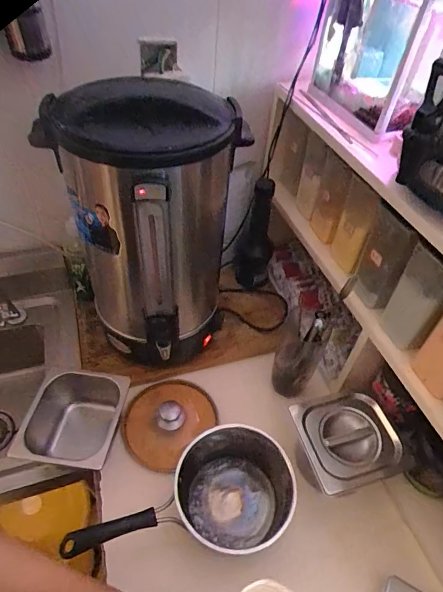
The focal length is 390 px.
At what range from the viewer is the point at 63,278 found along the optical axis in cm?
99.5

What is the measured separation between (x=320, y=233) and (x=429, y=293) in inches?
12.51

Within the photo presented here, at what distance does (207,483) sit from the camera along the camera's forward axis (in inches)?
27.61

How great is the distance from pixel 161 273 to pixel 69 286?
500 millimetres

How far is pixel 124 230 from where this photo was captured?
563 mm

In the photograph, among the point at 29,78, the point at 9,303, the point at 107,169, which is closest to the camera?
the point at 107,169

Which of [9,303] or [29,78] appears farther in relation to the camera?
[9,303]

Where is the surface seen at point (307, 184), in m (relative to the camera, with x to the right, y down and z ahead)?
(0.193, -0.249, 0.868)

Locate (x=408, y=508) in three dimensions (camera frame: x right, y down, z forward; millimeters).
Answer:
(391, 444, 798)

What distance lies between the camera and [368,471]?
62.8 cm

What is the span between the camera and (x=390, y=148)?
24.72 inches

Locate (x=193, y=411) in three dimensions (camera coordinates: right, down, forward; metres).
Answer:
(-0.058, 0.242, 0.805)

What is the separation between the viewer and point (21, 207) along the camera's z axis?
2.823ft

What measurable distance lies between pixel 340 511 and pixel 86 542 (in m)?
0.417

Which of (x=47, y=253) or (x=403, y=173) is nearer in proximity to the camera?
(x=403, y=173)

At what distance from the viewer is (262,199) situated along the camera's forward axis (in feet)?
2.941

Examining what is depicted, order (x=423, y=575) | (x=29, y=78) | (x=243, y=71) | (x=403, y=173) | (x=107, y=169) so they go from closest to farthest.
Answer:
(x=403, y=173)
(x=107, y=169)
(x=423, y=575)
(x=29, y=78)
(x=243, y=71)

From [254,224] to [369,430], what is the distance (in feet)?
1.656

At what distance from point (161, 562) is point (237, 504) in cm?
15.1

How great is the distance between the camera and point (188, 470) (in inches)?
28.69

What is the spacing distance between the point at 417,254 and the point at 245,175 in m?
0.475

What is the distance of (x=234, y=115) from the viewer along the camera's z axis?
0.572 m

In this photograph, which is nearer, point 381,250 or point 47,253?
point 381,250
